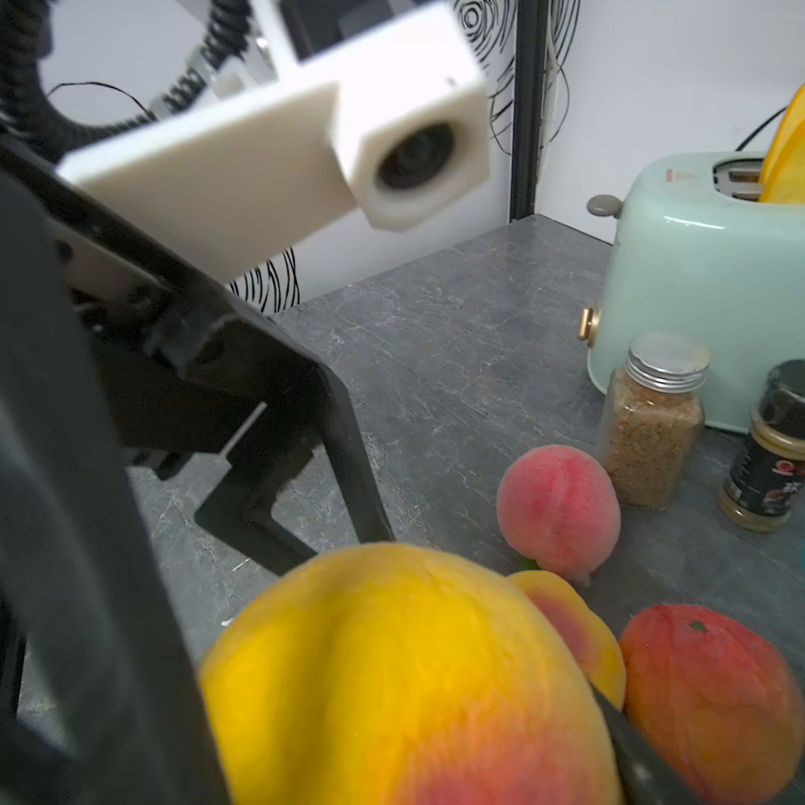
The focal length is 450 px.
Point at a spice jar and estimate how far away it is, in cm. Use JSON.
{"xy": [649, 426], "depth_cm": 27.6}
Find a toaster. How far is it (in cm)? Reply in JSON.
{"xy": [796, 294], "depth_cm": 27.4}
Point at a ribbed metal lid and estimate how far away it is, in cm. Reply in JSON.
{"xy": [666, 359], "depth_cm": 26.2}
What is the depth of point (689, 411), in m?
0.267
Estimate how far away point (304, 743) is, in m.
0.058
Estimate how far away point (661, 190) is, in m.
0.307
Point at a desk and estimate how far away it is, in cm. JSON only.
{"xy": [447, 348], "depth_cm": 49.5}
